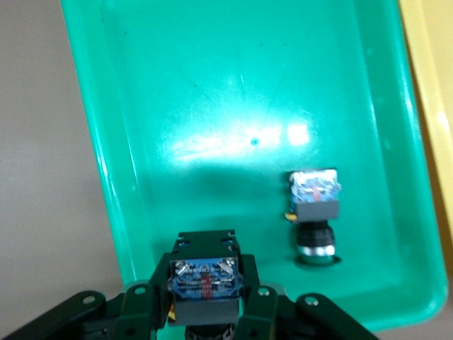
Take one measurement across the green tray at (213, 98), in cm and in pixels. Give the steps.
True span ≈ 24.7 cm
Edge pixels: (103, 185), (419, 130)
Span in the image = sqrt((419 - 103)^2 + (185 - 130)^2) = 321 px
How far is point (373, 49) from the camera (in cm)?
22.3
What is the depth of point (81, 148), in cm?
23.6
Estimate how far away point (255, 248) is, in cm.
23.8
